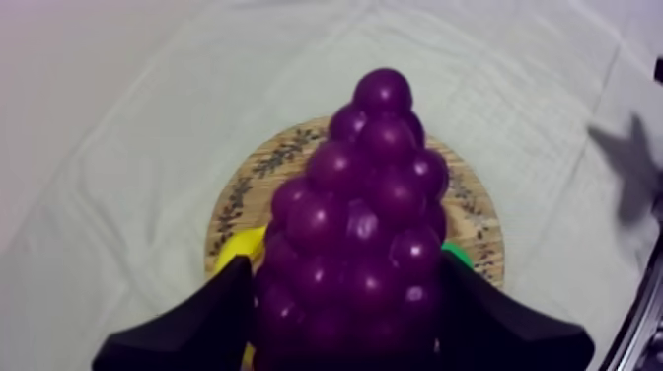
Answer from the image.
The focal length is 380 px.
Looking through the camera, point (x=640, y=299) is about fourteen inches away.
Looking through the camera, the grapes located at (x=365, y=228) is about five inches away.
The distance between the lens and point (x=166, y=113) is nineteen inches.
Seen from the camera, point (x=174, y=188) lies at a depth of eighteen inches.
